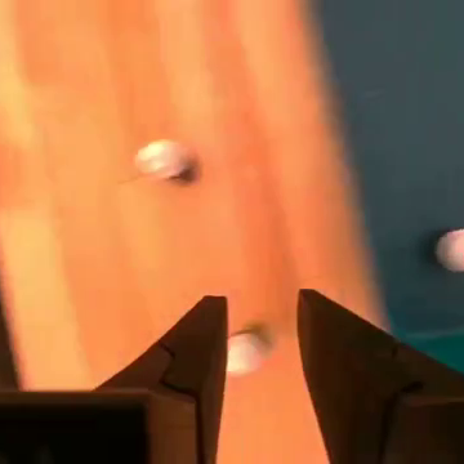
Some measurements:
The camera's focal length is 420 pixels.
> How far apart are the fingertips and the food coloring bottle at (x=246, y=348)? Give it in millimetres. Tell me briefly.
Roughly 118 millimeters.
